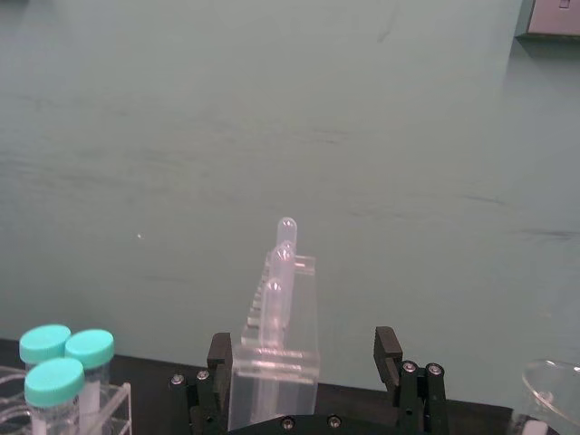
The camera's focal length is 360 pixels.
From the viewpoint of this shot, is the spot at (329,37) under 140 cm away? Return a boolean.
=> True
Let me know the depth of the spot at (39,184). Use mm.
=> Approximately 675 mm.
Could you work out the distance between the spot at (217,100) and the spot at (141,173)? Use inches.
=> Straight line: 7.8 in.
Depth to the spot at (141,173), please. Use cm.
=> Estimated at 65.7 cm.
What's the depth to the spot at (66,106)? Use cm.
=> 63.4 cm from the camera.
